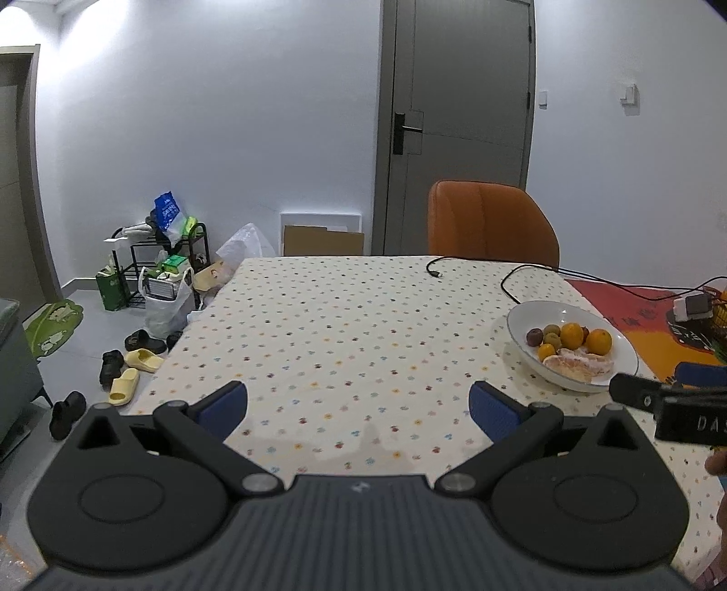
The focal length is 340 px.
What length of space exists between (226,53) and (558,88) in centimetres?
180.3

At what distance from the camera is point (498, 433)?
0.354ft

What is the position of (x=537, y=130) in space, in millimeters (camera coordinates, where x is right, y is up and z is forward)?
(1005, 985, 1547)

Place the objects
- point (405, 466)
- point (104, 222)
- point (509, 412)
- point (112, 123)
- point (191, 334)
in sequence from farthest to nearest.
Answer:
point (104, 222)
point (112, 123)
point (191, 334)
point (405, 466)
point (509, 412)

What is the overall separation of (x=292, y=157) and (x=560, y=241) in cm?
148.0

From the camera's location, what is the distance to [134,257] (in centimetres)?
191.0

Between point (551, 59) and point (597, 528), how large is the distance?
2.044 m

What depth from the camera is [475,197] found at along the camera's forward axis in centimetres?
86.4

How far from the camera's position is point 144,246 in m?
1.866

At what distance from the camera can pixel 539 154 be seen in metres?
1.572

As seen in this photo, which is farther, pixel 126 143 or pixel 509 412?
pixel 126 143

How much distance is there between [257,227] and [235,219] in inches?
5.80

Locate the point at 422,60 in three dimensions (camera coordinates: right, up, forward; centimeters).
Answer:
(33.6, 131.2, 145.6)

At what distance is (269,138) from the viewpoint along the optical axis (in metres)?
1.663

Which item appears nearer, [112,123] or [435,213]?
[435,213]

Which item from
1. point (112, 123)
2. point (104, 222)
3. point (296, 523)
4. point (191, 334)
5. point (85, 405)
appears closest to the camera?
point (296, 523)

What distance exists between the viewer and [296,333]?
1.496 feet

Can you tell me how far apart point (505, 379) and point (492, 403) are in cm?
29.3

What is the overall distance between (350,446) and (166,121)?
2.109 metres

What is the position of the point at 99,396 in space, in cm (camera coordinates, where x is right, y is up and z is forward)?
(-124.3, -43.8, 121.6)

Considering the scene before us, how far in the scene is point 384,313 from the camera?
0.512 meters

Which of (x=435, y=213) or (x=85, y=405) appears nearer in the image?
(x=435, y=213)

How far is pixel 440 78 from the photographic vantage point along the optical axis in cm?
150.3
